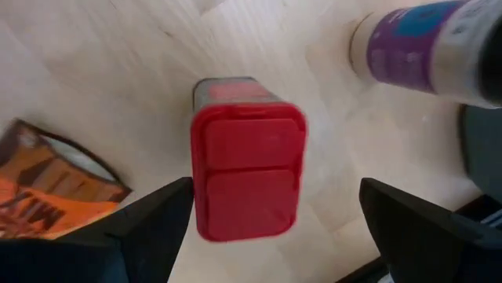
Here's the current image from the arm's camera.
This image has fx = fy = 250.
the purple label forward separation from fingertips along the approach axis: 30 mm
planar end effector move to the orange printed packet: 137 mm left, 28 mm down
lateral correction for the purple label: Right
viewer distance to the red squarish tin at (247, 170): 105 mm
the red squarish tin alignment move from the gripper axis: 13 mm left, 8 mm up
remaining stroke from fingertips to the orange printed packet: 38 mm
